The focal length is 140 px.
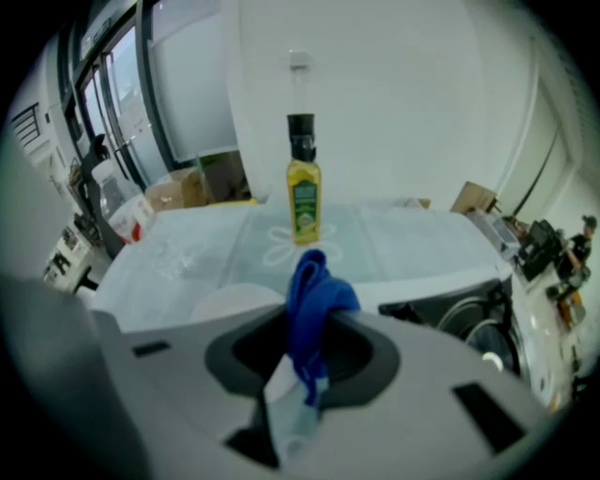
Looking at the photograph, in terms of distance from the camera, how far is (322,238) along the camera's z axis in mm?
277

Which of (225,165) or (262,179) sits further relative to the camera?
(225,165)

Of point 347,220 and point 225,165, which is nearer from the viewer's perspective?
point 347,220

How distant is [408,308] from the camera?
0.086 m

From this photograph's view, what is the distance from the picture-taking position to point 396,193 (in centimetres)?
88.9

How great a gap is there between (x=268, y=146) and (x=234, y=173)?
0.843 metres

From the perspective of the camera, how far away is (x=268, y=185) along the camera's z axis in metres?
0.908

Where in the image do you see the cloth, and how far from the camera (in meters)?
[309, 292], 0.095 meters

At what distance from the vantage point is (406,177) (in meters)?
0.794

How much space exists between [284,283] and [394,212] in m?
0.328

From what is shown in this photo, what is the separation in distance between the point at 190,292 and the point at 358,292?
26.2 cm

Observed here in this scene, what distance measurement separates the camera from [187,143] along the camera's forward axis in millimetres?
954

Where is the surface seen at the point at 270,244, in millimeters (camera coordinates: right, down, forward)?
(-66, 18, 271)

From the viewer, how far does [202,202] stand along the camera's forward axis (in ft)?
3.089

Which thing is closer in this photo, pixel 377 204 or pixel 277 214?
pixel 277 214

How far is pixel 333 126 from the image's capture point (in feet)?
2.089

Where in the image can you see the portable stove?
[469, 323]

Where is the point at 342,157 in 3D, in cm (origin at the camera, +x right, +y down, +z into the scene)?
(22.8, -46.0, 75.4)

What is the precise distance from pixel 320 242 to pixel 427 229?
0.281 metres
